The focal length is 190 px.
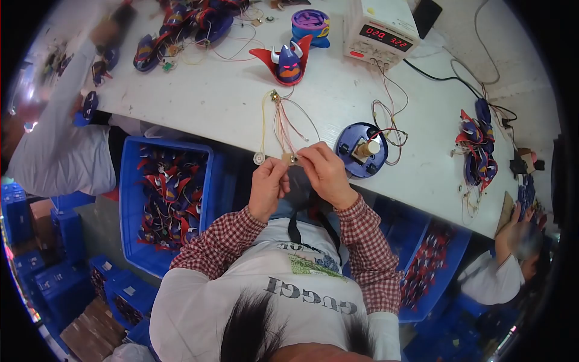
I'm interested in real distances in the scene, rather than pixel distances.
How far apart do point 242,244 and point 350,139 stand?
12.08 inches

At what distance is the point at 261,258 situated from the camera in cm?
26.4

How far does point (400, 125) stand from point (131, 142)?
2.896ft

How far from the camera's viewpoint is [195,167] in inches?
25.02

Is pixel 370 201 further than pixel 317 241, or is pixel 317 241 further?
pixel 370 201

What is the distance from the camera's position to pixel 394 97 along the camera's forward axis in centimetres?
35.5

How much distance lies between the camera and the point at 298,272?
0.830 ft

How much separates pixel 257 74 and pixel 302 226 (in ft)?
1.214

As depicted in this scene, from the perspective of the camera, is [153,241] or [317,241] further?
[153,241]

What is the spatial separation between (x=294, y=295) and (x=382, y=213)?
71.5cm

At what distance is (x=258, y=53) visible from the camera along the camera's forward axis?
29.8 centimetres

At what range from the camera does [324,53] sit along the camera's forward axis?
0.352 metres

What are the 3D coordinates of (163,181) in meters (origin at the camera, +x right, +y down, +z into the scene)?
(-0.420, 0.001, 0.560)

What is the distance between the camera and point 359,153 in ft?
1.114

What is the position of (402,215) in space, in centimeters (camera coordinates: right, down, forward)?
(53.1, 15.3, 69.1)

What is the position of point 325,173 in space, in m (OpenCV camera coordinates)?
(0.069, -0.012, 0.296)

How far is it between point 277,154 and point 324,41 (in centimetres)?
29.6

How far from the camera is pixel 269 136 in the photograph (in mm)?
369

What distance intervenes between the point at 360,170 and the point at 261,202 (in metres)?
0.206

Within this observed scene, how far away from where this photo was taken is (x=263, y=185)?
1.117ft
